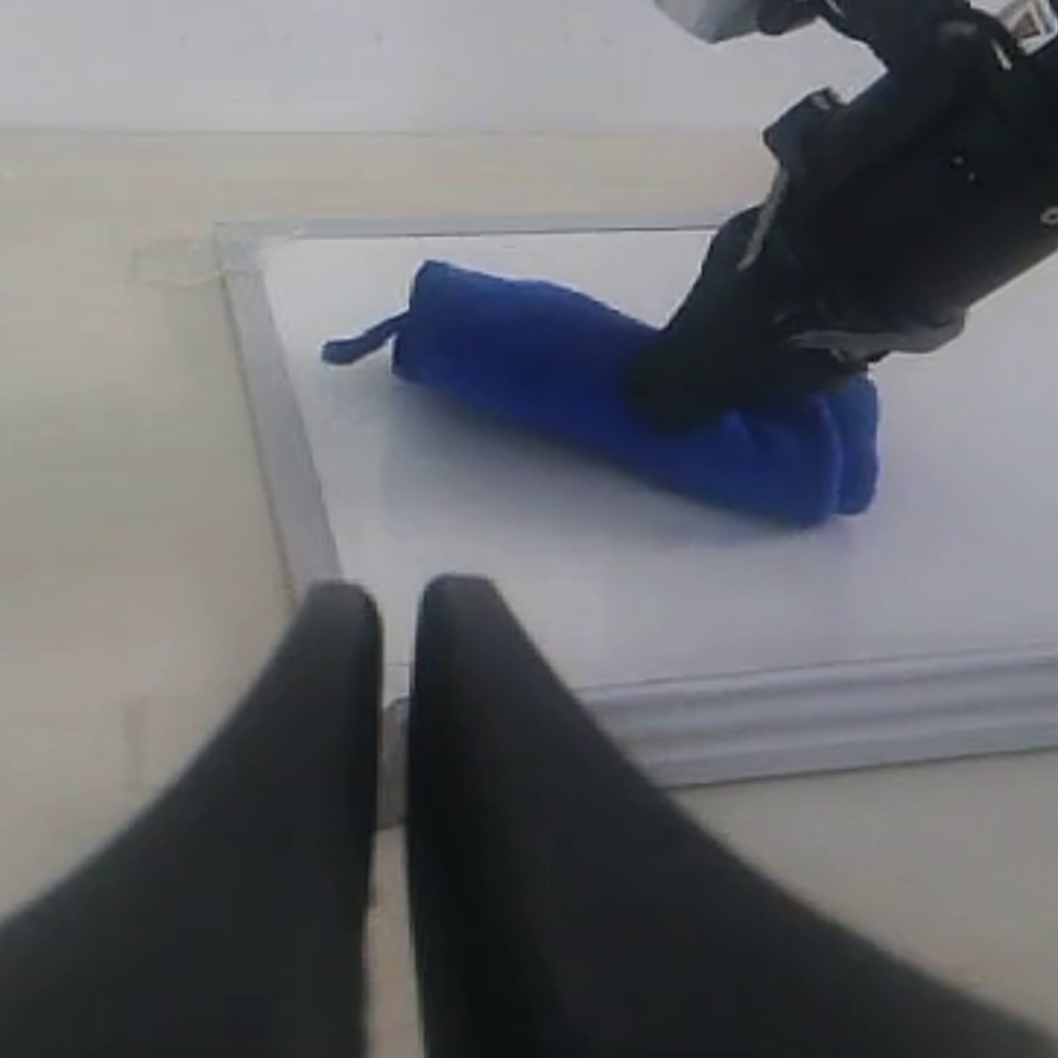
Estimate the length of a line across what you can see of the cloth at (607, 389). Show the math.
Physical size ≈ 4.6 cm
Endpoints: (588, 456), (630, 316)
Size in the image = √((630 - 588)² + (456 - 316)²) = 146 px
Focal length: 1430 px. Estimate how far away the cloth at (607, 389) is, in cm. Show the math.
Depth = focal length · physical size / size in the image = 1430 · 4.6 / 146 = 45.1 cm
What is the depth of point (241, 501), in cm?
44.5
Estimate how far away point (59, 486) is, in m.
0.45
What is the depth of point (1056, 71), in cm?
34.1
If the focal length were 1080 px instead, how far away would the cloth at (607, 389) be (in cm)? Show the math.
Depth = focal length · physical size / size in the image = 1080 · 4.6 / 146 = 34.0 cm
